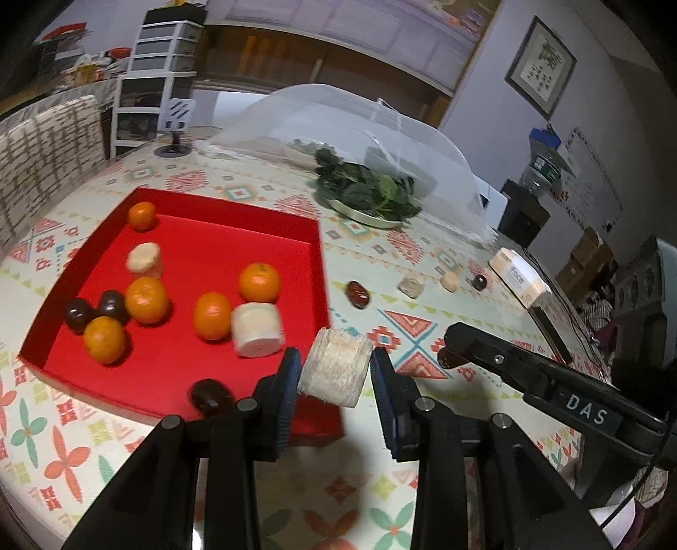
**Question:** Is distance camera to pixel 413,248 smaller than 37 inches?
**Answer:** yes

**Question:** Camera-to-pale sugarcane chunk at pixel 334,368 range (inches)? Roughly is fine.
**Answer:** 4 inches

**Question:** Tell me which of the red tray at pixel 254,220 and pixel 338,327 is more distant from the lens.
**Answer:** the red tray at pixel 254,220

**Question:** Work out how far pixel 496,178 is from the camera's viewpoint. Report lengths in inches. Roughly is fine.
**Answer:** 57 inches

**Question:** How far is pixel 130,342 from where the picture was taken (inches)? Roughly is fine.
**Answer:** 6 inches

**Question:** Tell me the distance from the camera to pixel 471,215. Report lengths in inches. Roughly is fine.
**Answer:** 22 inches

